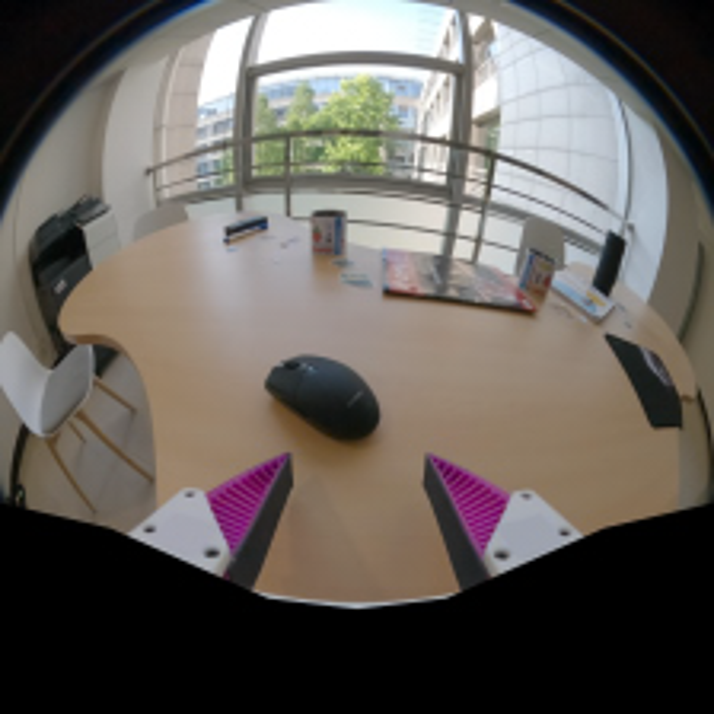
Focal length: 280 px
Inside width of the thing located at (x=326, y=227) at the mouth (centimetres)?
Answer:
6.2 cm
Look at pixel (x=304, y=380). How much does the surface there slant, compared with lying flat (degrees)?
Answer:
25°
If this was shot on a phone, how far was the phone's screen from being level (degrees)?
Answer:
49°
